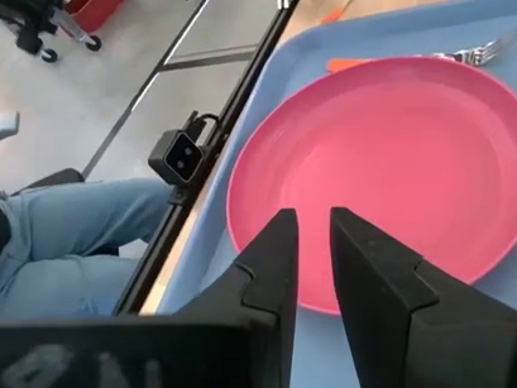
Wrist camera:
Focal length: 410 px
The horizontal offset in the image from the tool tip to the fork is 174 mm to the right.
Depth-wise, along the approach, the fork lies in front of the fingers by 300 mm.
